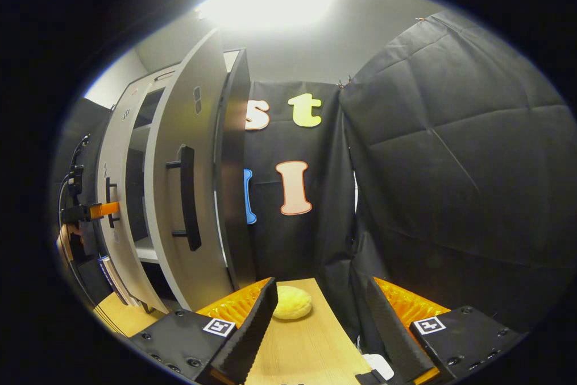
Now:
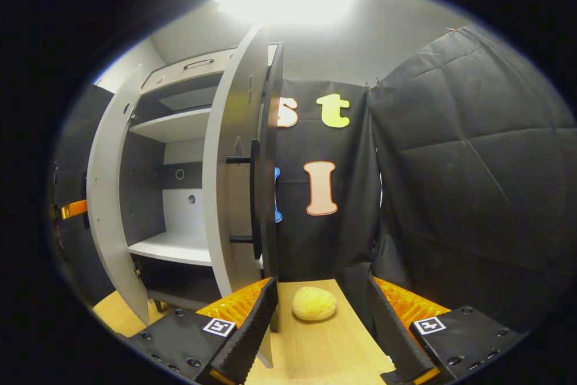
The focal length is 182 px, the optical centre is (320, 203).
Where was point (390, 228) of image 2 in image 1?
[367, 225]
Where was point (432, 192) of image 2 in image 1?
[402, 185]
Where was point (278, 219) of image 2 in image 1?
[251, 220]
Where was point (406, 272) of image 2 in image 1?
[386, 269]
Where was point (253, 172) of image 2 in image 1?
[188, 175]
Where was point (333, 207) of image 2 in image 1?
[308, 206]
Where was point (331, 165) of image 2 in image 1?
[303, 165]
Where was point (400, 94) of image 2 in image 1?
[369, 89]
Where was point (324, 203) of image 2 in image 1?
[298, 203]
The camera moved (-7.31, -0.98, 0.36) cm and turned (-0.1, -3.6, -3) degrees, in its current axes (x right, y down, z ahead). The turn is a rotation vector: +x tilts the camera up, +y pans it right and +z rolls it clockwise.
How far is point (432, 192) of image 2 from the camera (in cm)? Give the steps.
Same point in image 1: (402, 185)
Lens distortion: too large to triangulate
Depth by eye ≈ 54.5 cm
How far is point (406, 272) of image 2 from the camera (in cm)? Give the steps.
Same point in image 1: (386, 269)
Lens distortion: too large to triangulate
Depth by eye ≈ 74.7 cm
